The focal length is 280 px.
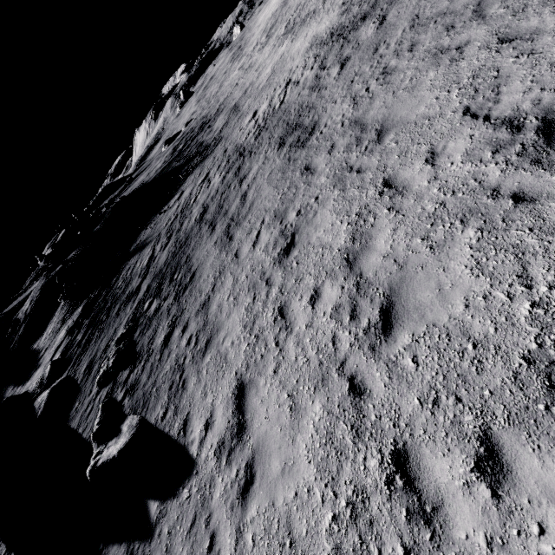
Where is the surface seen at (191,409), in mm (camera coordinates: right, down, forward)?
(-2407, 3690, 7742)

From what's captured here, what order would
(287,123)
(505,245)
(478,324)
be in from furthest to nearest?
(287,123)
(505,245)
(478,324)

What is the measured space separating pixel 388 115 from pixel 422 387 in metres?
7.70

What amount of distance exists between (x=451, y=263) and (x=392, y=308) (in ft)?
4.06

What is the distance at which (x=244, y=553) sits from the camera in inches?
188

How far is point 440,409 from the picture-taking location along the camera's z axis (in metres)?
3.84

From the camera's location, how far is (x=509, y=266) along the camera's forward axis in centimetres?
412

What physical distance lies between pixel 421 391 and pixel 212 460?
489cm

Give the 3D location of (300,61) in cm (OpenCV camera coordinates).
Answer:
(152, -1433, 1838)

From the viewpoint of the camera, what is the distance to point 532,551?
276 cm

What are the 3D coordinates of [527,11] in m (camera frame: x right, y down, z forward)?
(5.75, -6.11, 6.38)

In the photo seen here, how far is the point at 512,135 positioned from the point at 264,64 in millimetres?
30864

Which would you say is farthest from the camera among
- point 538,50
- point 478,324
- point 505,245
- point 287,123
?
point 287,123

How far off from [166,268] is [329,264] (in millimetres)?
10687

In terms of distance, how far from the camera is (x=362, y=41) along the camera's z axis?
1246 cm

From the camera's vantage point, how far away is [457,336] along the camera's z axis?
4.14 meters

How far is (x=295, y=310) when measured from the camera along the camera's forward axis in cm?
688

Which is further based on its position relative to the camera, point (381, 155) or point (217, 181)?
point (217, 181)

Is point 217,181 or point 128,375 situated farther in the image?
point 217,181

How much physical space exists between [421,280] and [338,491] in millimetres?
3679

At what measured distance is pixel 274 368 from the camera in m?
6.39

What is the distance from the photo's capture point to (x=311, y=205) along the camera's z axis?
28.6 ft

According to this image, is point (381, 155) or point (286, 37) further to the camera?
point (286, 37)
